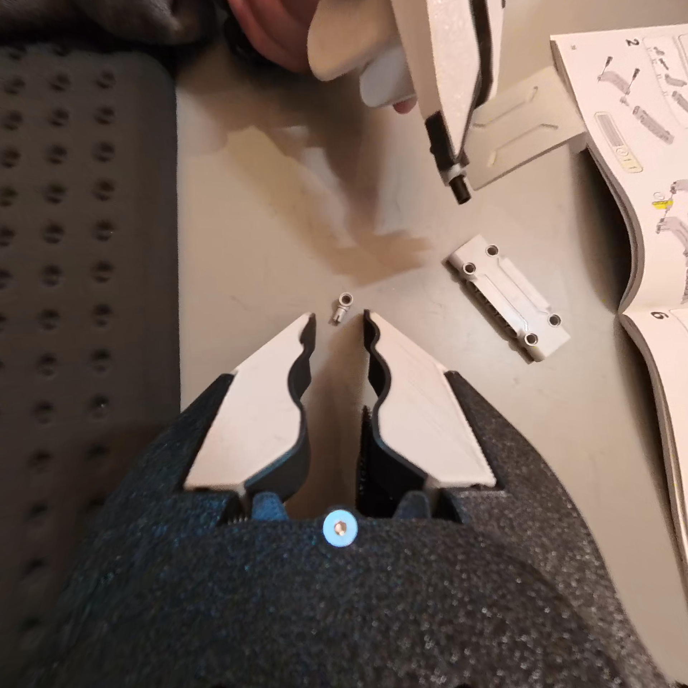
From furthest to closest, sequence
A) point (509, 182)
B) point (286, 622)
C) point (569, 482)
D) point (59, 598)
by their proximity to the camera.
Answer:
point (509, 182) > point (569, 482) > point (59, 598) > point (286, 622)

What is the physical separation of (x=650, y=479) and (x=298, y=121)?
0.273 metres

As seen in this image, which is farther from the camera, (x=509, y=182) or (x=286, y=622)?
(x=509, y=182)

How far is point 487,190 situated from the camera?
0.169 m

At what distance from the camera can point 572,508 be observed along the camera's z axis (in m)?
0.058

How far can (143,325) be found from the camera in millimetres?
140

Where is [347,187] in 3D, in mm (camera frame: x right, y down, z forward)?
(2, -92, 169)

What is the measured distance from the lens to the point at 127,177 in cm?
14.7

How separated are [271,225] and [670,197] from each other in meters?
0.207

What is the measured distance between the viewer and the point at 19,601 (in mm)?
117

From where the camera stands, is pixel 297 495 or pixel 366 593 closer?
pixel 366 593

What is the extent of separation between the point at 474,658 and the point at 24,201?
0.232m

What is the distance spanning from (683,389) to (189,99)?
31.2 centimetres

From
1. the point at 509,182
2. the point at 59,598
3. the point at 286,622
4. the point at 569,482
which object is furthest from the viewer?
the point at 509,182

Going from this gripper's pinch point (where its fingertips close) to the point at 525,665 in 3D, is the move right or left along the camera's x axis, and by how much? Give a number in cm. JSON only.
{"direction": "right", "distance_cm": 2.4}

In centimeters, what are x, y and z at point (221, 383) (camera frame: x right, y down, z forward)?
(-3.8, 1.2, 9.0)

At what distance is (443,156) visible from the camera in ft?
0.316

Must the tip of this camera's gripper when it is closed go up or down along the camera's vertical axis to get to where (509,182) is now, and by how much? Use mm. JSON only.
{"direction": "up", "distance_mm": 80}

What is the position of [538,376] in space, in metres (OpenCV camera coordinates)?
(0.103, 0.017, 0.153)

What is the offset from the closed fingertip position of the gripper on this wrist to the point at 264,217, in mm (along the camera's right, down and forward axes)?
(-44, -57, 13)

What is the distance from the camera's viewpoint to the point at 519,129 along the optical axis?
90 mm

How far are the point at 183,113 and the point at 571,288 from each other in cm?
24.9

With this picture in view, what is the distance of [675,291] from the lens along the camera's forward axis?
0.148 m

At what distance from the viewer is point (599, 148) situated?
160 mm

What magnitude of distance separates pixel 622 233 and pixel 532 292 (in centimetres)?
7.1

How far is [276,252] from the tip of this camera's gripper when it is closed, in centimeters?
5.3

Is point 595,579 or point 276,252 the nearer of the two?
point 595,579
